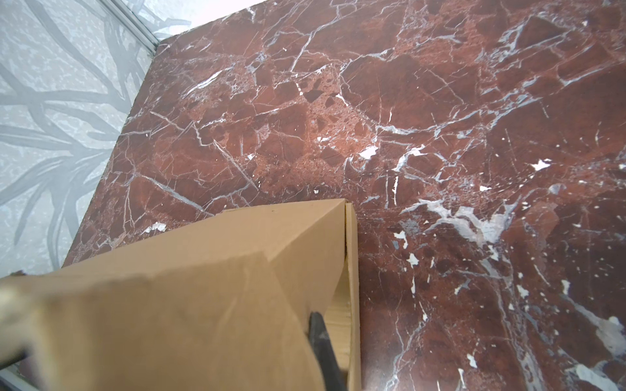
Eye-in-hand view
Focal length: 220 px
Tell me the distance from the viewpoint to point (370, 178). Tell me briefly. The camera is separated from point (370, 178) by 0.259 meters.
Going by depth from the camera, is point (519, 306) the nearer one relative to point (306, 374)? Nope
Estimate how far from the lens point (72, 253) is. Tell me briefly. From where the picture was taken, point (72, 253) is about 0.412 meters away.
